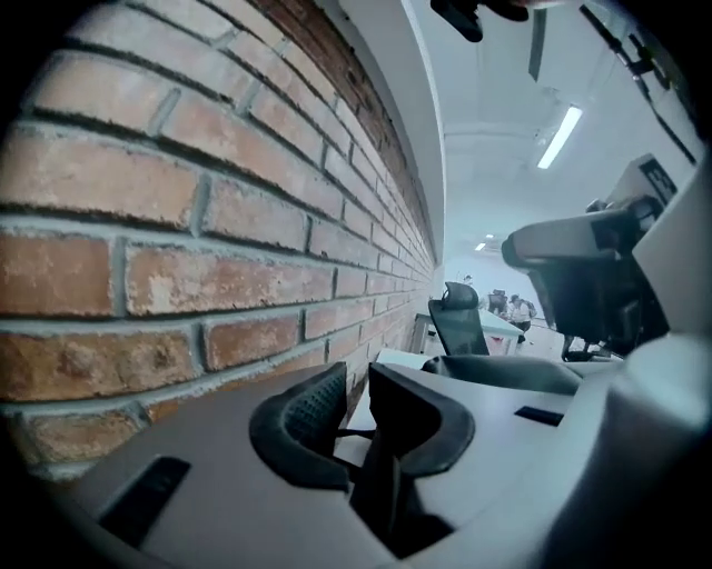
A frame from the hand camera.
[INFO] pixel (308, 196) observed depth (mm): 184
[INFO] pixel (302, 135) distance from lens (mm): 153
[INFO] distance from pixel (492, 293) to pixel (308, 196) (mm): 4578
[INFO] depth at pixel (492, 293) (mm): 3373
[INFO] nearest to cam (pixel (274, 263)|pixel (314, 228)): pixel (274, 263)
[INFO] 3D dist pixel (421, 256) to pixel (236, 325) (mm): 1118
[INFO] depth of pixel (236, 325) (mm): 128
